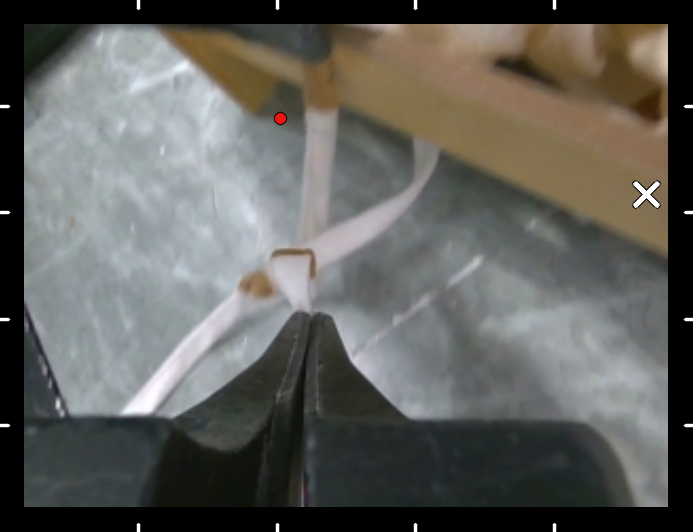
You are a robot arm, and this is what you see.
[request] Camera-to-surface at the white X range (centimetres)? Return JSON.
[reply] {"value_cm": 12.6}
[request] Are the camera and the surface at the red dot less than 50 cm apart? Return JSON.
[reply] {"value": true}
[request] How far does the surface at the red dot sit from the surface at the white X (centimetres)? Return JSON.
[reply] {"value_cm": 18.1}
